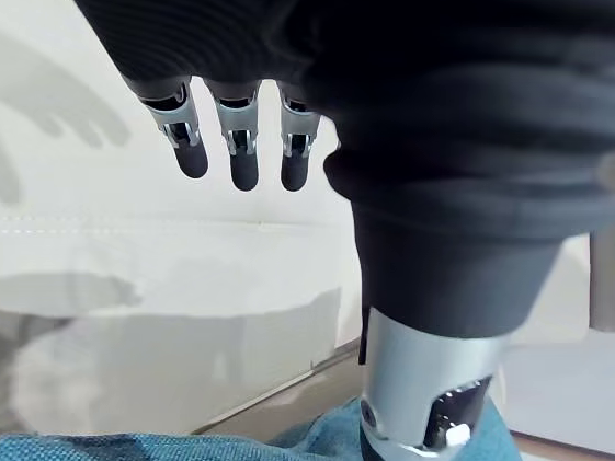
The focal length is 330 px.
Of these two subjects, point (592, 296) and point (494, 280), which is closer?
point (494, 280)

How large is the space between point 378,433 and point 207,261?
25.1 centimetres

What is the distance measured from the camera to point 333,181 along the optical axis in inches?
2.69

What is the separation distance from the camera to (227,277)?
32.4 centimetres

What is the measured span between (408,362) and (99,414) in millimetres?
256

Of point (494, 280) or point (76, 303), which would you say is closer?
point (494, 280)

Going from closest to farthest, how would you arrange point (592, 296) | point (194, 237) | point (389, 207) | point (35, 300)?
point (389, 207) < point (35, 300) < point (194, 237) < point (592, 296)

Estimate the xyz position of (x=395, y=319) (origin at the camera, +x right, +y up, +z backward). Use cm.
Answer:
(1.9, -1.9, -7.1)

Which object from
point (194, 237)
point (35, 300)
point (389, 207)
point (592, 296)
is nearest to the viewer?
point (389, 207)

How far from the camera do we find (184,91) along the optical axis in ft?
0.408

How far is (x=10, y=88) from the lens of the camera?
20.9cm

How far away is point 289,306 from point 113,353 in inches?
7.38

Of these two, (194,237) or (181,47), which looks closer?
(181,47)

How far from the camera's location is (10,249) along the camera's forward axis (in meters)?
0.207

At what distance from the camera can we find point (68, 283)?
0.226 meters

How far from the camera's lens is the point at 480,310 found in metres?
0.063

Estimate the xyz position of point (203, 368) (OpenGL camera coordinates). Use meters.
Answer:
(-0.094, -0.124, -0.299)

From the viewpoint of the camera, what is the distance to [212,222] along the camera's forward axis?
0.312 metres

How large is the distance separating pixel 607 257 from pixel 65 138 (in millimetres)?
717

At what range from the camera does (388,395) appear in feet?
0.255

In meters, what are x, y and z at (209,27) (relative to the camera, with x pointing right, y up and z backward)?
(-0.020, 0.041, -0.068)

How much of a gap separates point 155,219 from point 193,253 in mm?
45

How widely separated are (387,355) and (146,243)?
0.789 ft
